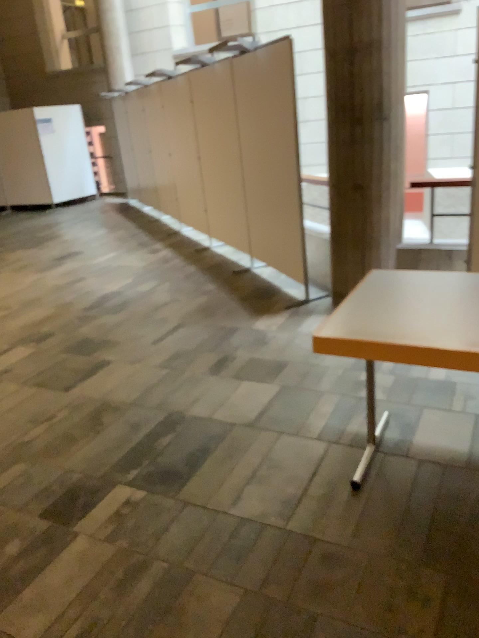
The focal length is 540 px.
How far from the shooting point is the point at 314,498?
221 cm

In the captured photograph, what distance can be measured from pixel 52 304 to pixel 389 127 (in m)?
3.25

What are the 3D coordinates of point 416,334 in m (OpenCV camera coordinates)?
(0.61, 0.06, 1.85)

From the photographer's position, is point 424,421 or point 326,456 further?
point 424,421

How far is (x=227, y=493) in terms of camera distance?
7.50 ft

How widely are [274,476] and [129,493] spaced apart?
637 millimetres

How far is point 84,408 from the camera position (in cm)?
309

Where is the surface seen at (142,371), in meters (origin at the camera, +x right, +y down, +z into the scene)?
(-0.64, 0.35, 3.50)

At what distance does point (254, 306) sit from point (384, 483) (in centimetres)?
237

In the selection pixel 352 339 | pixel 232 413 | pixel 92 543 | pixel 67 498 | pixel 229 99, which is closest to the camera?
pixel 352 339

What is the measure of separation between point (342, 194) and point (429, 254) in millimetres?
791

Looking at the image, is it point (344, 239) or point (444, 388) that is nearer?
point (444, 388)

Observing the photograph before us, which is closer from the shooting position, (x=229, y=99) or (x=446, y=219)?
(x=446, y=219)

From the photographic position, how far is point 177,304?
466 cm

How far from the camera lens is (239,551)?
1.98 m

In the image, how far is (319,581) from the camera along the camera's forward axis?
1822mm

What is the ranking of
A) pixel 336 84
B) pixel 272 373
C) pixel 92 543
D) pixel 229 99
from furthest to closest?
pixel 229 99, pixel 336 84, pixel 272 373, pixel 92 543

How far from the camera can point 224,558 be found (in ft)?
6.40

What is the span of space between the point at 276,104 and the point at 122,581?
354cm

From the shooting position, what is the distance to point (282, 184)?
441 cm

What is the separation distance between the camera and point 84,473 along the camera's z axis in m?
2.51

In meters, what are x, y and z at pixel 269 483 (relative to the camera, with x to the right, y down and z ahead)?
(0.13, 0.72, 2.32)

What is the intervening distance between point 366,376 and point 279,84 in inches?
103
